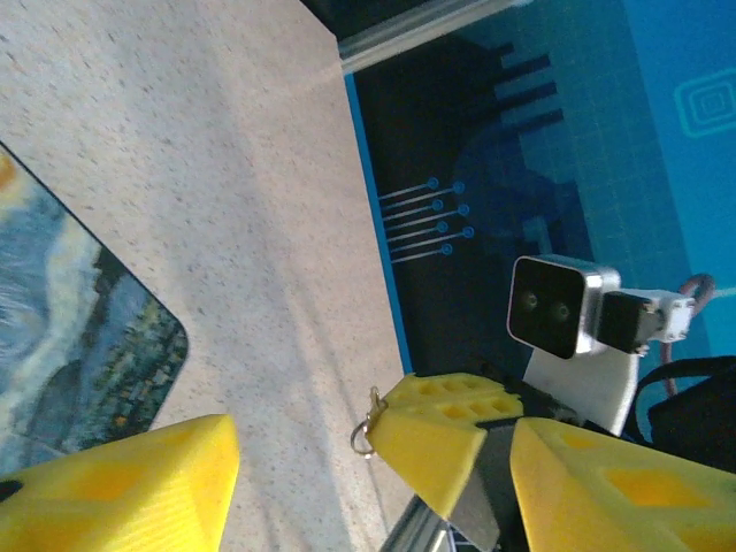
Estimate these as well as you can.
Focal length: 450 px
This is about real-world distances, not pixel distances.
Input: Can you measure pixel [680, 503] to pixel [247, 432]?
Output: ~0.329 m
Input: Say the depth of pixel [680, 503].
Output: ~0.063 m
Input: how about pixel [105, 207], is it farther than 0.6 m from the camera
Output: nope
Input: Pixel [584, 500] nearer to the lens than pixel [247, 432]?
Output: yep
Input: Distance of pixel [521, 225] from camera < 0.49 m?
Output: nope
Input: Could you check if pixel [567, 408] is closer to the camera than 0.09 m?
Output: nope
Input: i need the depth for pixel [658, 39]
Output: ~0.609 m
